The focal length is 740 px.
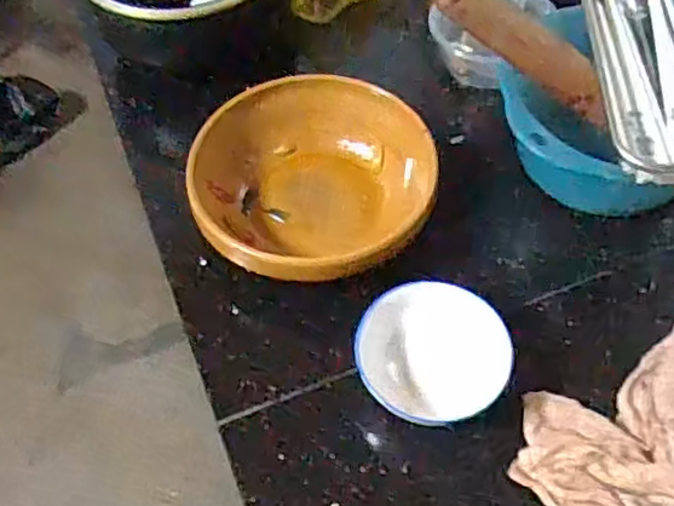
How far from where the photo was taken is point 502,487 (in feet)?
1.93

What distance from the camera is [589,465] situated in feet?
1.87

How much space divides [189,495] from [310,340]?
2.735ft

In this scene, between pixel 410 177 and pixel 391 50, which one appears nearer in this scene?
pixel 410 177

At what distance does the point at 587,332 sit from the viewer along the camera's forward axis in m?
0.76

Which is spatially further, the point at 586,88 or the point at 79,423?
the point at 79,423

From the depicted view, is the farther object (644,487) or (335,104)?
(335,104)

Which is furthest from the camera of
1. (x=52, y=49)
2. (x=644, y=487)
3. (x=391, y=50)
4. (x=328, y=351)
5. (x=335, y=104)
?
(x=52, y=49)

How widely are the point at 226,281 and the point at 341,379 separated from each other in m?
0.14

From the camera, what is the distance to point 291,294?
2.167 ft

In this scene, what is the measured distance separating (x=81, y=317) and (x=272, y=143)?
0.99 m

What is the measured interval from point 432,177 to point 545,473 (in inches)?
10.69

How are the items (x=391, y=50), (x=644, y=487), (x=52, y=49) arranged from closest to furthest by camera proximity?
1. (x=644, y=487)
2. (x=391, y=50)
3. (x=52, y=49)

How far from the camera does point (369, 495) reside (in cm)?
58.0

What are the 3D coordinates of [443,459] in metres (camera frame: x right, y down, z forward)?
(0.085, 0.164, 0.591)

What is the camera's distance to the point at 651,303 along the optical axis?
2.355 feet

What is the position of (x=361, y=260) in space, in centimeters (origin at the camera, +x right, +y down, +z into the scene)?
(2.1, 0.7, 63.8)

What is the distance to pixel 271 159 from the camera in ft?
2.38

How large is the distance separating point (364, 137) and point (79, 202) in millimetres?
1161

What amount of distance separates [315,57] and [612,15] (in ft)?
1.20

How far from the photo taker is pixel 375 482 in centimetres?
58.7

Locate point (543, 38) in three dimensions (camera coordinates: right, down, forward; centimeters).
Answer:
(17.9, -18.6, 64.3)

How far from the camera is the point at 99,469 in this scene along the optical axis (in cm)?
134.6
